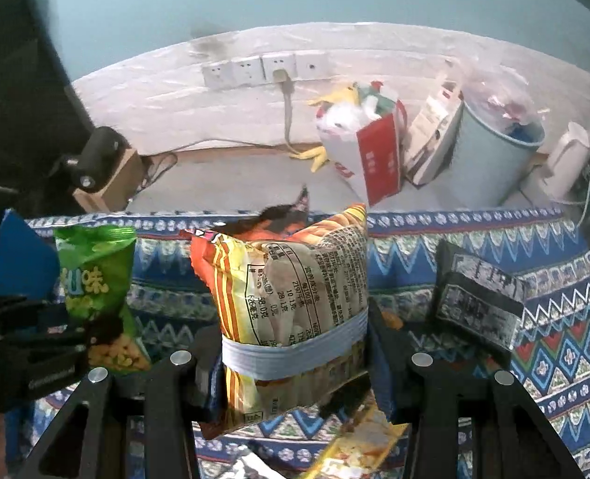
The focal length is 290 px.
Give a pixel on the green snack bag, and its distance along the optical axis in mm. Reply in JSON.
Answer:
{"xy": [99, 285], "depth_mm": 176}

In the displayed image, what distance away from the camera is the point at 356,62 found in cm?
61.3

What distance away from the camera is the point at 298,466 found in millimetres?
175

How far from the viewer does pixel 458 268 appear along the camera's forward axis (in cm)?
21.8

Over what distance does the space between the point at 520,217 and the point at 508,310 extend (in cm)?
11.3

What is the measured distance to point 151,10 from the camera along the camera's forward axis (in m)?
0.493

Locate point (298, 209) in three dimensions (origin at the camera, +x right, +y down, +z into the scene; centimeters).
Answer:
(0.2, -2.2, 20.8)

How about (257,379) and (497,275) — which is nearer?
(257,379)

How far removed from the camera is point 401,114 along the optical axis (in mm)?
578

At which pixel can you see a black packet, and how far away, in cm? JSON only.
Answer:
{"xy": [478, 299], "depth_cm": 20.0}

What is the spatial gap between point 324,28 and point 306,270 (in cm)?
69.1

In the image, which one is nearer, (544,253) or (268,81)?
(544,253)

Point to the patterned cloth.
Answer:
[562, 341]

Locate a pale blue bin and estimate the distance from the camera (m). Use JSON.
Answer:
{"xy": [492, 159], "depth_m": 0.542}

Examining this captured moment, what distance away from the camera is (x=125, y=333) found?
18.3 cm

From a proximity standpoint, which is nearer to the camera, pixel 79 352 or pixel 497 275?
pixel 79 352

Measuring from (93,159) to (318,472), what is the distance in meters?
0.954

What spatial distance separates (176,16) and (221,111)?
0.327m

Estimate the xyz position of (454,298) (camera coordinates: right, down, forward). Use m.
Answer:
(0.127, 0.048, 0.202)

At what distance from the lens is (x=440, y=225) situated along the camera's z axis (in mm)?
249

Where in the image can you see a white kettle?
(567, 164)

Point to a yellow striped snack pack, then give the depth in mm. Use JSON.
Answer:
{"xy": [296, 285], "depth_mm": 77}

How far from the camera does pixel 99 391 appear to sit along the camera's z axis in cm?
5.7
